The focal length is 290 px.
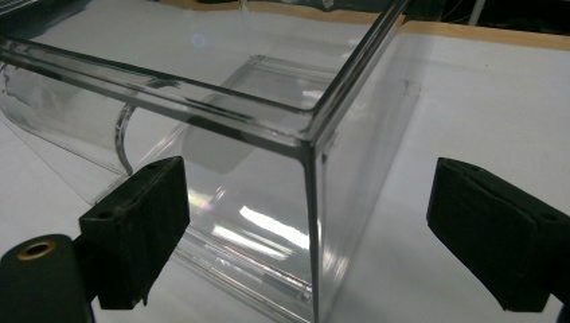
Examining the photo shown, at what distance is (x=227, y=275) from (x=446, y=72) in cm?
23.0

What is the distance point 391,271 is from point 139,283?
4.41 inches

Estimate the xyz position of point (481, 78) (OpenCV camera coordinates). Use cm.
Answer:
(15.8, -6.6, 23.2)

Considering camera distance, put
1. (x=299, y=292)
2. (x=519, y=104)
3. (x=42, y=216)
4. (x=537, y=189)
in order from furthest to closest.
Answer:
(x=519, y=104), (x=42, y=216), (x=537, y=189), (x=299, y=292)

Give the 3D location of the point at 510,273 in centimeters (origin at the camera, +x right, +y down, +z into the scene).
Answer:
(5.1, 2.5, 6.5)

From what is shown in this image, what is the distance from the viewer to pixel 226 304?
0.441 ft

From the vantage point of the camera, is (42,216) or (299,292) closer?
(299,292)

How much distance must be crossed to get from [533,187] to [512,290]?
0.424ft

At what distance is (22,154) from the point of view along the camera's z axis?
0.750 feet

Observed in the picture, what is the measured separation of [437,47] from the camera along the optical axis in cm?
26.7

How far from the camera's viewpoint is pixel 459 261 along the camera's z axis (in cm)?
13.6

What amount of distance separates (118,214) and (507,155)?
0.679 ft

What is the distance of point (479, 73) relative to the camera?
237 mm

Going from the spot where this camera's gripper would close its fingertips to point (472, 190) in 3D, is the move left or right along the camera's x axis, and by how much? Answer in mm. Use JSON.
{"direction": "right", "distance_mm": 39}

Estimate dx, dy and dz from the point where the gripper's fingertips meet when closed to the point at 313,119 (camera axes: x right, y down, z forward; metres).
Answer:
(-0.004, -0.013, -0.066)

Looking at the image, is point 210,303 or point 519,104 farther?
point 519,104

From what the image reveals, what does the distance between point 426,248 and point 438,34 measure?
248mm

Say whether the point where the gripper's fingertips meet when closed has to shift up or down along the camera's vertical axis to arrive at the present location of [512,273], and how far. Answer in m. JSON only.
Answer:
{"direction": "down", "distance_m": 0.019}

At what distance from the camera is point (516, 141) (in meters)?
0.183

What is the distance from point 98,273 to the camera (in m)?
0.062

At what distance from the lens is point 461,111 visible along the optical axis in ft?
0.681

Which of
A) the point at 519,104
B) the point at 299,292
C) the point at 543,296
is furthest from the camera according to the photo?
the point at 519,104

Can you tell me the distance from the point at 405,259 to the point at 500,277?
0.247 ft

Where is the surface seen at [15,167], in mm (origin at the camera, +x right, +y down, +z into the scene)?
(-203, 5, 219)

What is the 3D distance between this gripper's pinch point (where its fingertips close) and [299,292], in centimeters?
5.8

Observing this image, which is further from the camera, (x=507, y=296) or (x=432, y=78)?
(x=432, y=78)

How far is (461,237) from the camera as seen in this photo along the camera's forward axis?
0.258 feet
